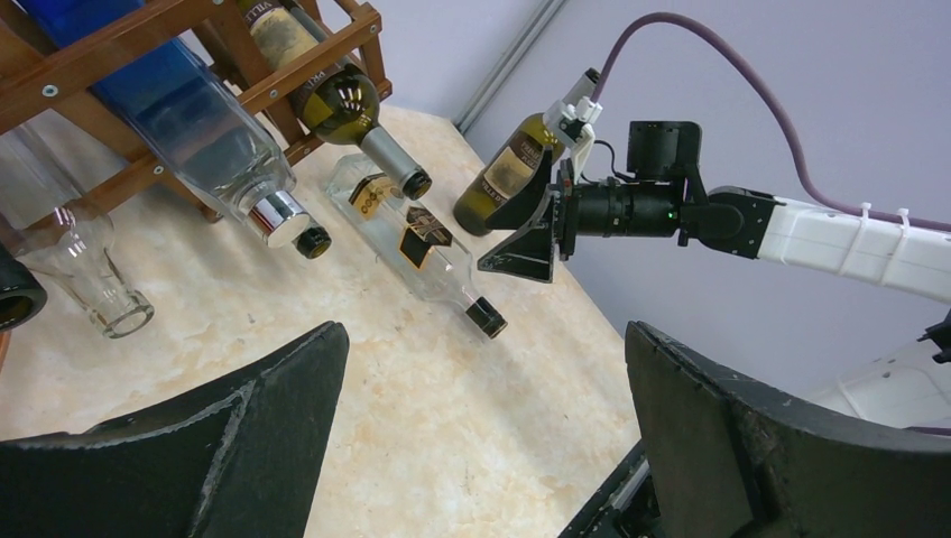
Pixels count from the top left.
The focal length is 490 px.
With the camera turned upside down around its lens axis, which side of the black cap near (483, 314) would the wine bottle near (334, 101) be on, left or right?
right
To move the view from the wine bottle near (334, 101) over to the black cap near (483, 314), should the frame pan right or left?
right
